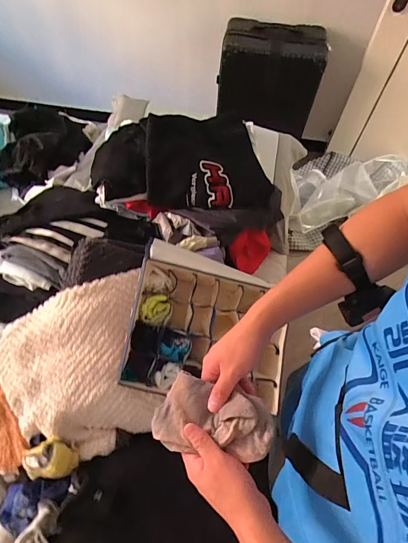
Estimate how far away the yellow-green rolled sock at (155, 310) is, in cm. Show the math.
Endpoints: (139, 309), (171, 309)
Physical size ≈ 6.4 cm
Size in the image = 171 − 139 = 32 px
Focal length ≈ 340 px
Distance = focal length × physical size / size in the image = 340 × 6.4 / 32 = 68.0 cm
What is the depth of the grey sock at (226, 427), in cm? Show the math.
Endpoints: (156, 409), (270, 449)
Physical size ≈ 15.2 cm
Size in the image = √((270 − 156)² + (449 − 409)²) = 121 px
Distance = focal length × physical size / size in the image = 340 × 15.2 / 121 = 42.7 cm
